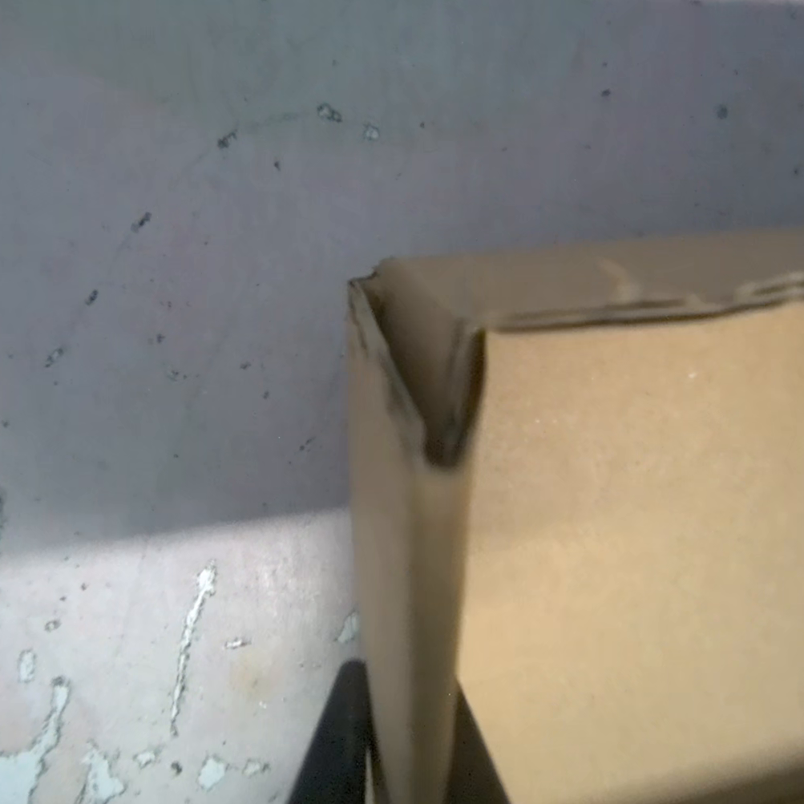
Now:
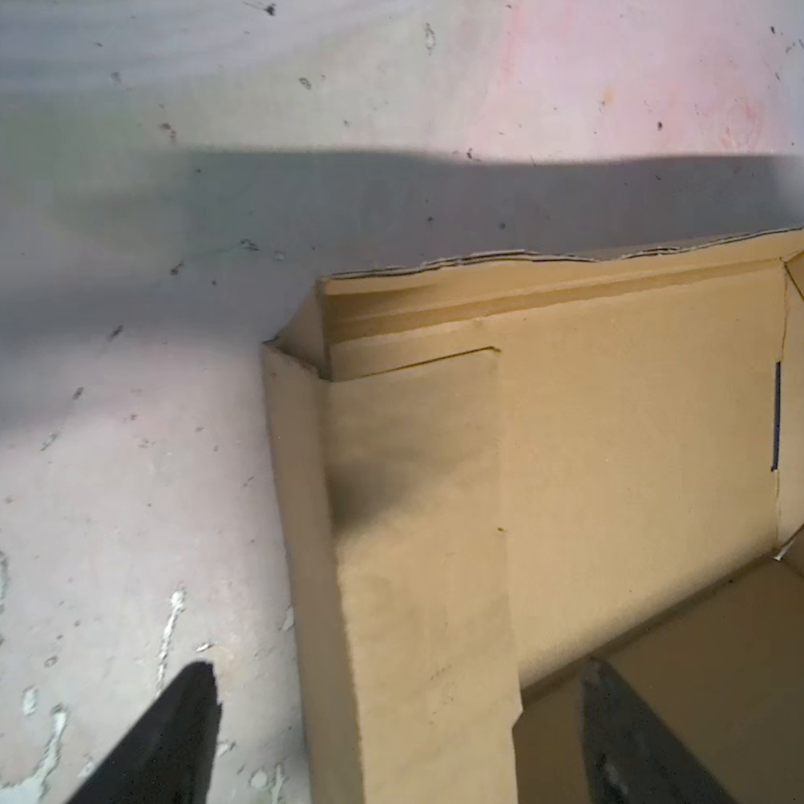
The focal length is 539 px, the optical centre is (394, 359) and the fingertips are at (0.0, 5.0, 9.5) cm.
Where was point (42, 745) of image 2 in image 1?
[41, 718]
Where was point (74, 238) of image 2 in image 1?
[90, 87]
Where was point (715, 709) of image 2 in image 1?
out of view
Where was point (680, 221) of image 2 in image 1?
out of view
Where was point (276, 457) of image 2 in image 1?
[348, 446]
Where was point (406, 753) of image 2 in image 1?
out of view
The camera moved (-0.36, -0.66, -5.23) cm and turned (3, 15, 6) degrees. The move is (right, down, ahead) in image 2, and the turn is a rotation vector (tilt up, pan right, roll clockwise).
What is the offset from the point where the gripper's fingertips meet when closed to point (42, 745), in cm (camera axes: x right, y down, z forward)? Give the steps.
Match in image 1: (41, 718)
Lens distortion: small
Corrected for the turn = (41, 718) rotated by (-3, -15, -6) degrees = (-175, 913)
Parallax in x = -175 − 42 = -217 px
Pixels from centre = -175 − 394 = -569 px
Depth = (focal length × move right − pixels from centre × move ahead) ÷ parallax = (539 × (-0.36) − (-569) × (-5.23)) ÷ (-217) = (-194.04 − 2975.87) ÷ (-217) = -3169.91 ÷ (-217) = 14.6 cm
Right of the camera ≈ -9.5 cm
Down from the camera ≈ 9.7 cm
From the fingertips = (right, down, depth) − fingertips = (-9.5, 9.7, 14.6) − (0.0, 5.0, 9.5) = (-9.5, 4.7, 5.1) cm
Would the fingertips close on that exact spot? no
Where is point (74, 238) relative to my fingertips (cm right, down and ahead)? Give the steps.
Match in image 1: (90, 87)
Lens distortion: small
Corrected for the turn = (90, 87) rotated by (-3, -15, -6) degrees = (-155, 113)
Parallax in x = -155 − 74 = -229 px
Pixels from centre = -155 − 394 = -549 px
Depth = (focal length × move right − pixels from centre × move ahead) ÷ parallax = (539 × (-0.36) − (-549) × (-5.23)) ÷ (-229) = (-194.04 − 2871.27) ÷ (-229) = -3065.31 ÷ (-229) = 13.4 cm
Right of the camera ≈ -8.0 cm
Down from the camera ≈ -2.8 cm
From the fingertips = (right, down, depth) − fingertips = (-8.0, -2.8, 13.4) − (0.0, 5.0, 9.5) = (-8.0, -7.8, 3.9) cm
Would the fingertips close on that exact spot? no
